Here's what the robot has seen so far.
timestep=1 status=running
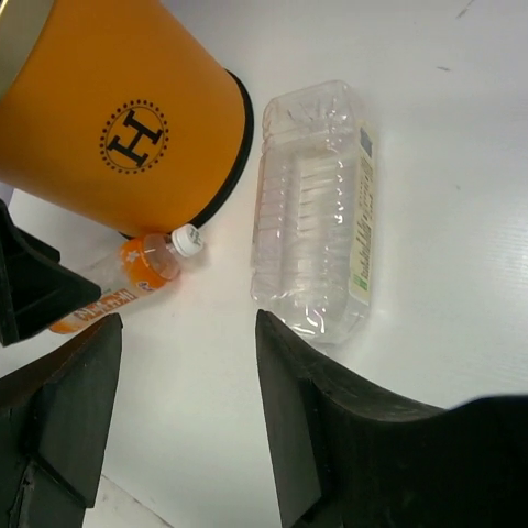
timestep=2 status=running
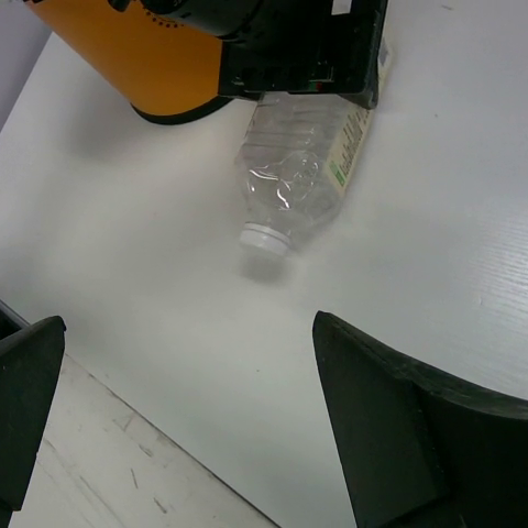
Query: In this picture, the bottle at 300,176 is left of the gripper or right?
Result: right
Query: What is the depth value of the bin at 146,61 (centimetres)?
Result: 40.8 cm
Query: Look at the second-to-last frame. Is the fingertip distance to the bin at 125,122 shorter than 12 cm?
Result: no
